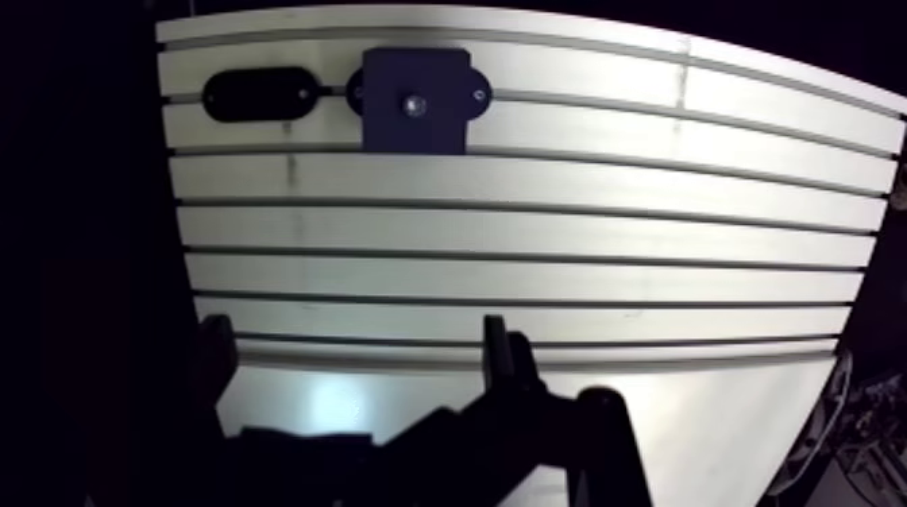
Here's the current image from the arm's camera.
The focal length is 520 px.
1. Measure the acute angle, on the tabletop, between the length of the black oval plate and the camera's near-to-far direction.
Approximately 81 degrees.
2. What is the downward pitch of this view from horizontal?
Approximately 65 degrees.
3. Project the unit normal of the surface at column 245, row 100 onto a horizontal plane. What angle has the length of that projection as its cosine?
Approximately 83 degrees.
